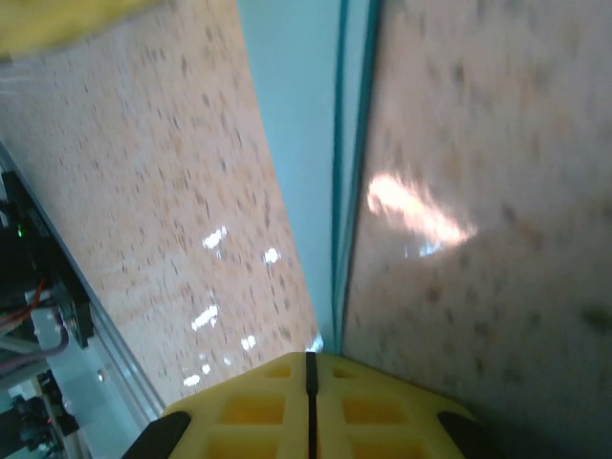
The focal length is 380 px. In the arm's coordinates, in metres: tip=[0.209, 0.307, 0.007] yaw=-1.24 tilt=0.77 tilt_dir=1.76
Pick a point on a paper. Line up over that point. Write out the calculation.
Paper: at (296, 143)
Where the gripper would land: (318, 367)
Error right in the image ≈ -0.004 m
Error up in the image ≈ 0.055 m
Image right, in the arm's axes = (cos(yaw), sin(yaw)) = (cos(-1.24), sin(-1.24)) = (0.325, -0.946)
Image up, in the arm's axes = (-sin(yaw), cos(yaw)) = (0.946, 0.325)
Move = error right × image right + error up × image up = -0.004 × (0.325, -0.946) + 0.055 × (0.946, 0.325) = (0.051, 0.022) m
Goal = tip + move = (0.209, 0.307) + (0.051, 0.022) = (0.260, 0.329) m
Distance to move = √(0.051² + 0.022²) = 0.056 m
Lined up before the move (within 0.02 m)? 0.056 ≥ 0.02, so no
